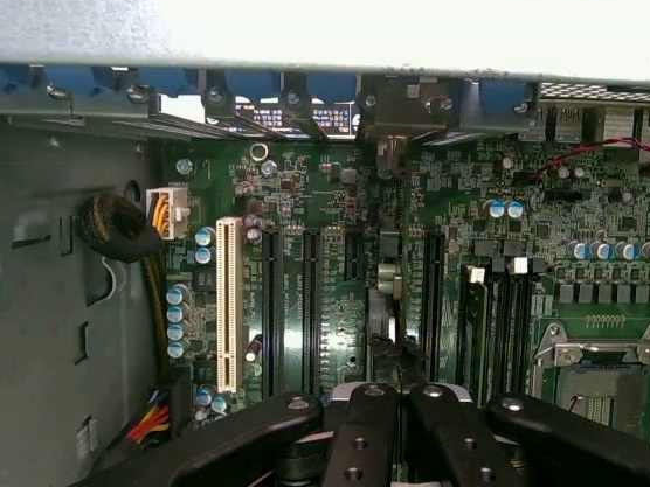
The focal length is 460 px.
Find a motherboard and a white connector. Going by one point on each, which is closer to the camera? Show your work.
Motherboard: at (567, 282), depth: about 24.3 cm
White connector: at (229, 241), depth: about 22.0 cm
Compare the depths: 22.0 < 24.3
Closer: white connector
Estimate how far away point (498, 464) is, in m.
0.074
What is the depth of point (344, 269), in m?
0.235
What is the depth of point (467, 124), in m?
0.125
